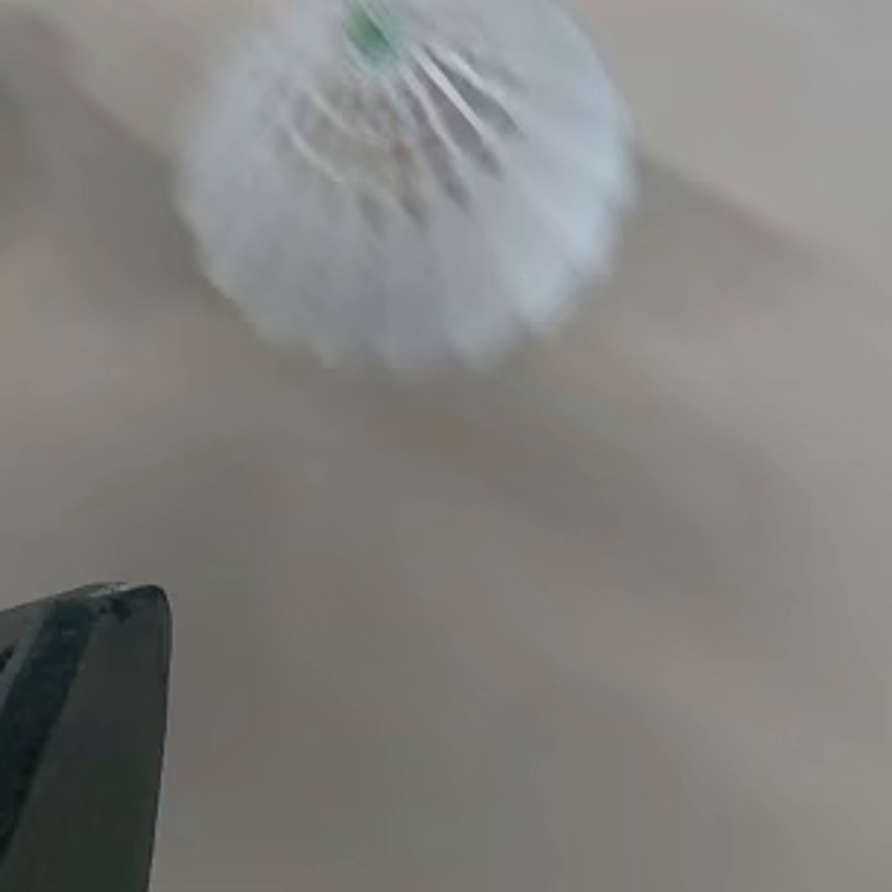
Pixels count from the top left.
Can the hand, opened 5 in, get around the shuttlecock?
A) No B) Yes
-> B
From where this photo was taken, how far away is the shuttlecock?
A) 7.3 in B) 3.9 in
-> A
